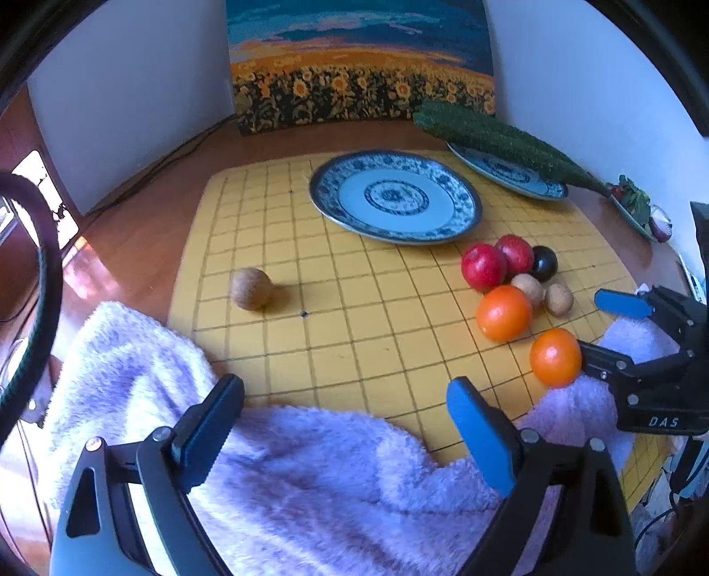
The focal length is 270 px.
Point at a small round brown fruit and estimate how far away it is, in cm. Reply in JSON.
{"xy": [252, 286], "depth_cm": 14.4}
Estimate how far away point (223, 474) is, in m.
0.09
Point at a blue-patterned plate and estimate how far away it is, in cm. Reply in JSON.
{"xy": [390, 196], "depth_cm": 22.0}
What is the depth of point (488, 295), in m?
0.14
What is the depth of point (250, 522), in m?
0.07
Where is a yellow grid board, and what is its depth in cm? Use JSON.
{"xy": [368, 324], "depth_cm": 15.3}
